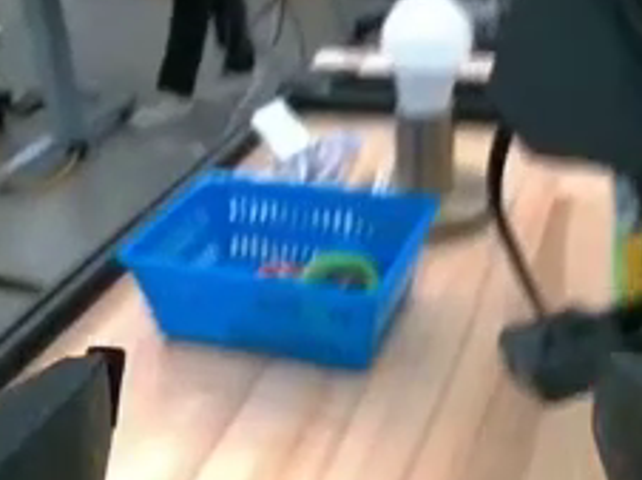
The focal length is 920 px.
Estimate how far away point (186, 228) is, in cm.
56.7
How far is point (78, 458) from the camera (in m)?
0.094
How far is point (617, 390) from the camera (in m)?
0.102
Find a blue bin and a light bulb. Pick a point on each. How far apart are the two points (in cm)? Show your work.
Blue bin: at (242, 222), depth ≈ 58.6 cm
Light bulb: at (424, 24), depth ≈ 57.3 cm
Difference in the image plane ≈ 16.8 cm
Depth difference = 58.6 - 57.3 = 1.3 cm
Straight-line distance = sqrt(difference in the image plane^2 + depth difference^2) = sqrt(16.8^2 + 1.3^2) = 16.9 cm
